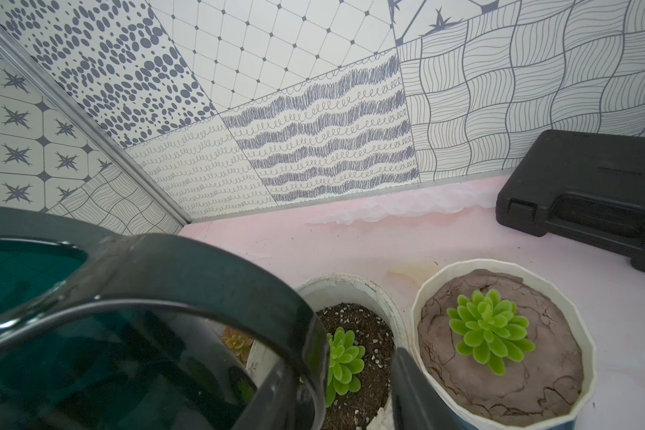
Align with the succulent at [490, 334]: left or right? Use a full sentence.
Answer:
To center on the succulent at [490, 334], the arm must translate right.
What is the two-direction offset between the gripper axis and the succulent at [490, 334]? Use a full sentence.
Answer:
Move the gripper 12.7 centimetres to the right and 9.2 centimetres down.
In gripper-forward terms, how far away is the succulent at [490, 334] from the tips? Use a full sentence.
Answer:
To be level with the succulent at [490, 334], the gripper must still advance 9.0 centimetres.
